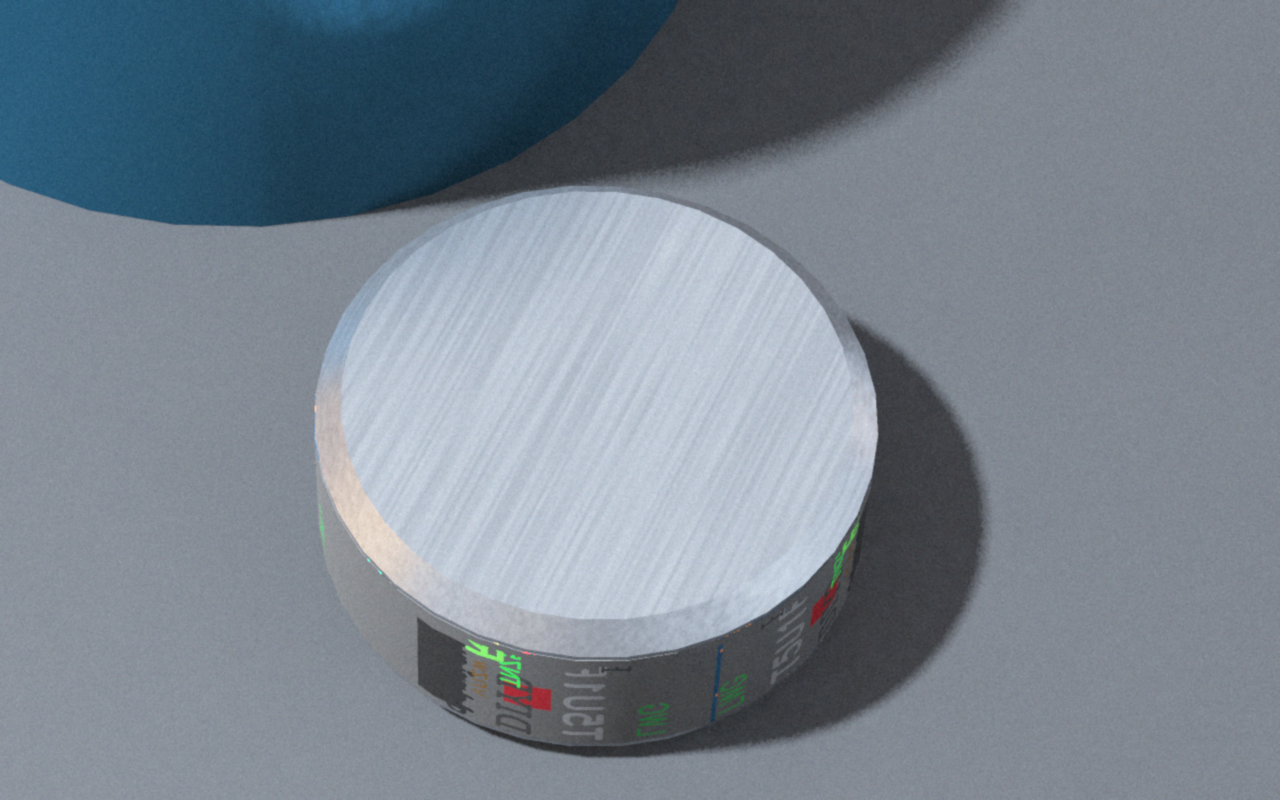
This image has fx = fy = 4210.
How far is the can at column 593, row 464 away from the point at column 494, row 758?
1.9 in
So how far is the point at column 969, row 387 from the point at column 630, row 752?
3.4 in
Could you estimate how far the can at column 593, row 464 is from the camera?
24.6 in
